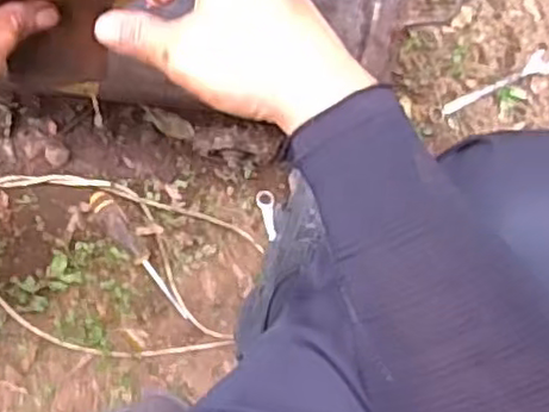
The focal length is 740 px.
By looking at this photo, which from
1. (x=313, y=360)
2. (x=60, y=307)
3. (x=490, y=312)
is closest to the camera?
(x=490, y=312)

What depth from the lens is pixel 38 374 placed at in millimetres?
820

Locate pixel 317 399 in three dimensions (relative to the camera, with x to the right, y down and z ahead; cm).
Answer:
(2.3, 10.8, 41.4)

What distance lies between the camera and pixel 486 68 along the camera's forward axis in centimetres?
98.8

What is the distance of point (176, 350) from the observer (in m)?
0.862

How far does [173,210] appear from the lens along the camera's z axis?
0.884 meters

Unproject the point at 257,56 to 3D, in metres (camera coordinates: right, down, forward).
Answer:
(-0.009, -0.072, 0.360)

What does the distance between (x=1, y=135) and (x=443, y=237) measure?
659mm

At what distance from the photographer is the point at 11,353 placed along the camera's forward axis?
81.7 centimetres

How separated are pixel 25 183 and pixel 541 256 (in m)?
0.628

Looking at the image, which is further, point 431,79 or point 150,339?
point 431,79

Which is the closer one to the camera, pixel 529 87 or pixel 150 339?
pixel 150 339

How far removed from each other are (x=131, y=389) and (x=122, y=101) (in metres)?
0.348

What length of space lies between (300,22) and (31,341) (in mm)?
597

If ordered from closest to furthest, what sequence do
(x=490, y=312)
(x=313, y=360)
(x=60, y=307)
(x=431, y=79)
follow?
(x=490, y=312)
(x=313, y=360)
(x=60, y=307)
(x=431, y=79)

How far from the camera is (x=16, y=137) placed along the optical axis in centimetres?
86.4

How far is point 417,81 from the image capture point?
97.4 centimetres

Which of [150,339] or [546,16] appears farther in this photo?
[546,16]

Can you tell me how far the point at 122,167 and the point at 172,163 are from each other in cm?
6.1

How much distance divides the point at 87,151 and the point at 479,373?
25.28 inches

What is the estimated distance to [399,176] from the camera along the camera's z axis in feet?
1.150

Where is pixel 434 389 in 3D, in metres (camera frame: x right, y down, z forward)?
(0.071, 0.083, 0.340)

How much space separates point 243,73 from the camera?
362mm
